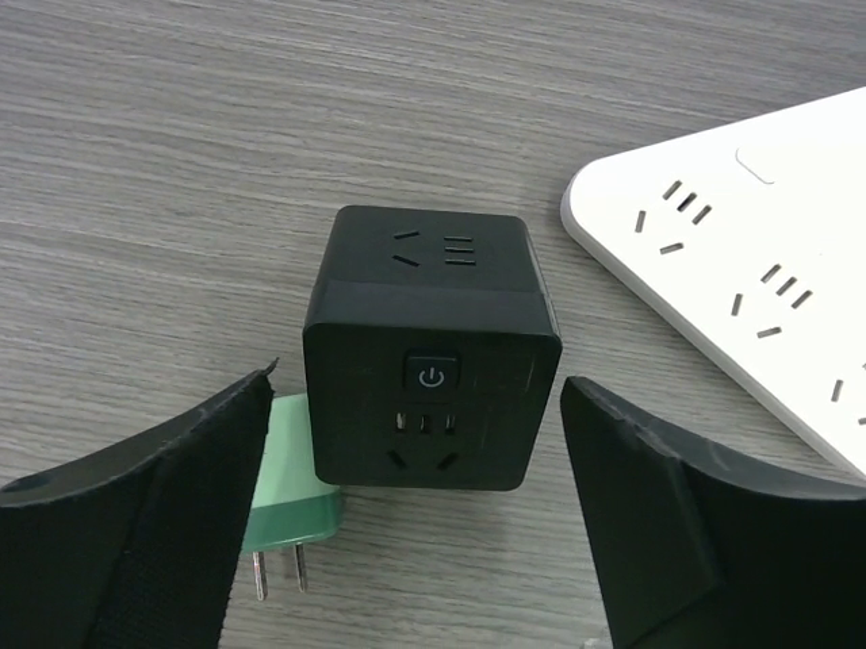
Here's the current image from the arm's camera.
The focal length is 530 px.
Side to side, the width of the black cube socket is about 6.0 centimeters.
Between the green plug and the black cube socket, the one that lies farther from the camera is the green plug.
